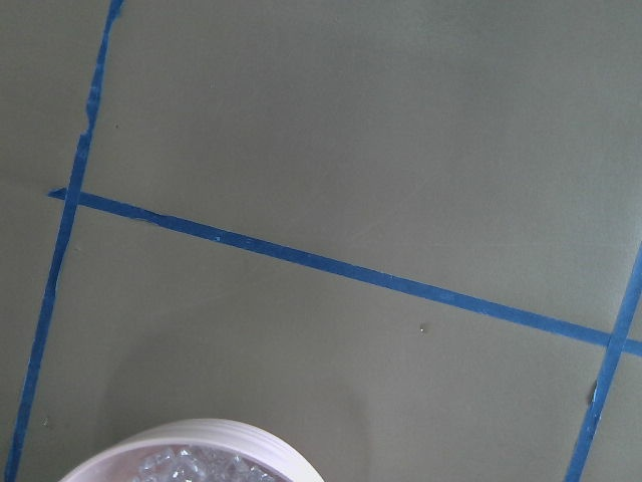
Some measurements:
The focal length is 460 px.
1. How much farther away does the point at (86, 149) sit than the point at (254, 437) in centimetres?
6.5
2. what is distance of the point at (406, 436) to the camera
Use centimetres.
33.3
3. If you measured straight from the point at (522, 351) to the point at (254, 437) with a ruler, what would you get in centimetres?
19.0
4. How far from the camera would you say the point at (522, 351) is in centimetres?
32.3
5. How far into the scene is the point at (468, 122), counting from the camera in centimetres?
31.7
6. What is the distance between the point at (269, 127) and the point at (406, 436), measured point to point in centimetres?
24.1
7. The point at (269, 127) is less than 13 centimeters from camera, true?
No
8. Distance from the point at (73, 396) to the point at (86, 149) in centimetres?
18.5
